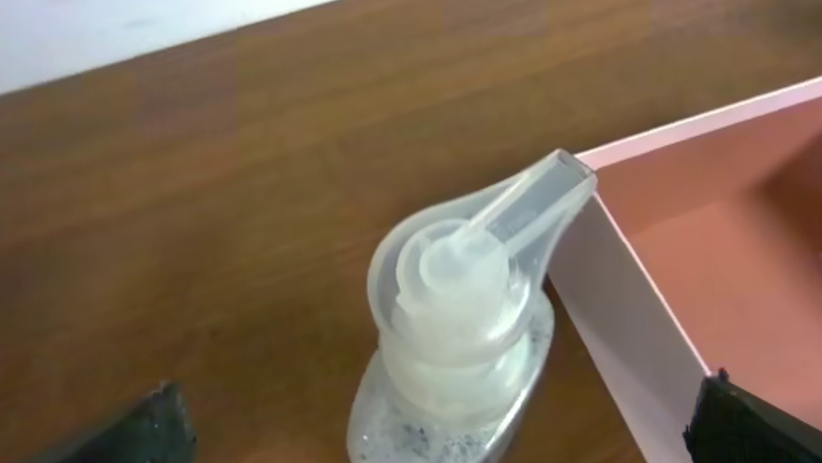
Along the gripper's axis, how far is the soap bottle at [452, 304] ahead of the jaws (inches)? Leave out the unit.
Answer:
0.9
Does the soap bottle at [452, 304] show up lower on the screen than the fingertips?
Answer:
no
